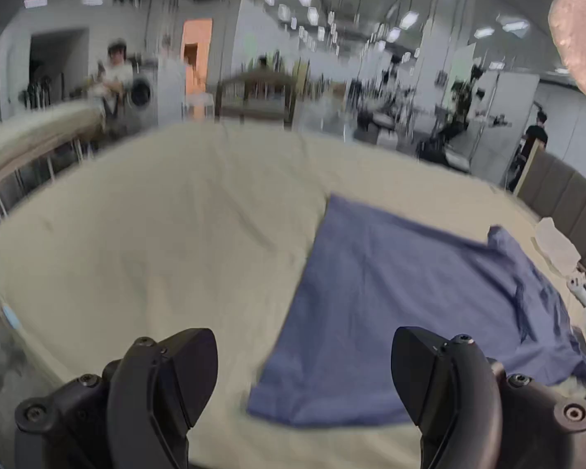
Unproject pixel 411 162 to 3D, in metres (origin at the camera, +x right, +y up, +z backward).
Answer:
(0.556, 0.336, -0.970)

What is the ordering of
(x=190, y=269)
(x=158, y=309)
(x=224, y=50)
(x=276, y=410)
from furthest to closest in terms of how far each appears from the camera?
(x=224, y=50) > (x=190, y=269) > (x=158, y=309) > (x=276, y=410)

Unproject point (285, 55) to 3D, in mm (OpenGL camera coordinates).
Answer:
(-293, 5643, -5984)

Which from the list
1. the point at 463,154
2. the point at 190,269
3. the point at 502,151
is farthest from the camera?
the point at 463,154

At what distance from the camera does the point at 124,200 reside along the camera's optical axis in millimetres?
435

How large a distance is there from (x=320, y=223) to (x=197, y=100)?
197.4 centimetres

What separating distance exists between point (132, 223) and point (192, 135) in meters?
0.593

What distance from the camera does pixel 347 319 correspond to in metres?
0.292

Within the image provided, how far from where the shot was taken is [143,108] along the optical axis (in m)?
2.124

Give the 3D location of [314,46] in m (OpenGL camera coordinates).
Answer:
(0.602, 5.787, -5.637)

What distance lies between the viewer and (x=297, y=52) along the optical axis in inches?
230.85

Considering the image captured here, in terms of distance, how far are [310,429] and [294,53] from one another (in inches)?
322.54

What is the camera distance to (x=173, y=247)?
353 mm

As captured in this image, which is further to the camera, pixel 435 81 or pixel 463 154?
pixel 435 81

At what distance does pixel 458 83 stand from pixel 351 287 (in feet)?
10.079

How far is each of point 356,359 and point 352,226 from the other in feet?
0.893

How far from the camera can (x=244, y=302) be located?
296mm

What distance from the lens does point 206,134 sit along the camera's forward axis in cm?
84.9

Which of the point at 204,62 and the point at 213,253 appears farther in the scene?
the point at 204,62

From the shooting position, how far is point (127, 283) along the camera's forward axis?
28.3 centimetres

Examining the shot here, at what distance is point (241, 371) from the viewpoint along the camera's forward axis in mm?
223

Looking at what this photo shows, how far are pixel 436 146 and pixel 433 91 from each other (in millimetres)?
3626
